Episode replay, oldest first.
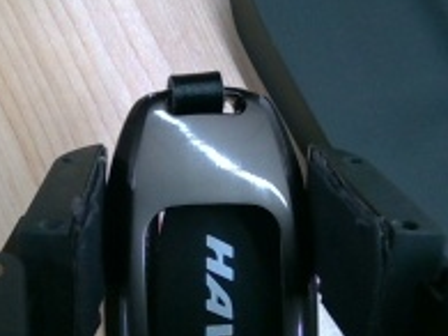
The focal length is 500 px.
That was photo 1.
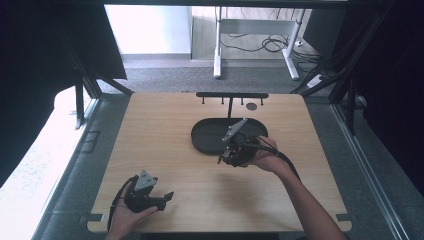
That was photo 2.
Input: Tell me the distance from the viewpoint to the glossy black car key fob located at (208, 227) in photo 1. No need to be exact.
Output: 0.09 metres
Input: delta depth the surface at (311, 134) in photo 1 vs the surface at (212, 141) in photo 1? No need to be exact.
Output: 0.12 metres
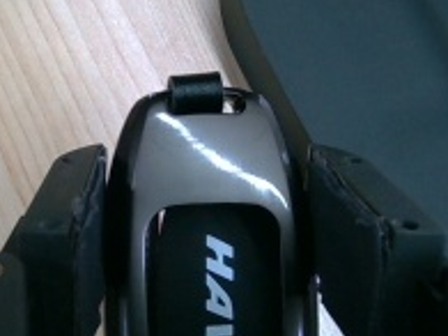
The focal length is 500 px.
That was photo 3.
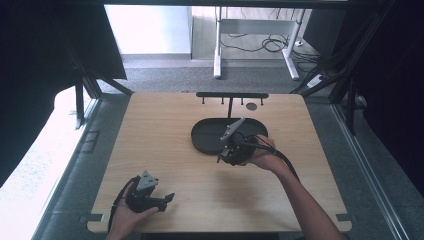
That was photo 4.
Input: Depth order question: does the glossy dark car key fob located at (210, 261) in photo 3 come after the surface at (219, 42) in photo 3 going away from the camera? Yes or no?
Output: No
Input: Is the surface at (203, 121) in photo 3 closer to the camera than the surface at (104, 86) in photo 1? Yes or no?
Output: Yes
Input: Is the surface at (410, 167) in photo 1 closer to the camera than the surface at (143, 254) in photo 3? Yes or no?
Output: No
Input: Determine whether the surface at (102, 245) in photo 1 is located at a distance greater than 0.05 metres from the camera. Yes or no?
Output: Yes
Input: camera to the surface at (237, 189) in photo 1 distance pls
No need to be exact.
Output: 0.09 metres
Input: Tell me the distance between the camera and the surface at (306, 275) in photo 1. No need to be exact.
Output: 0.09 metres
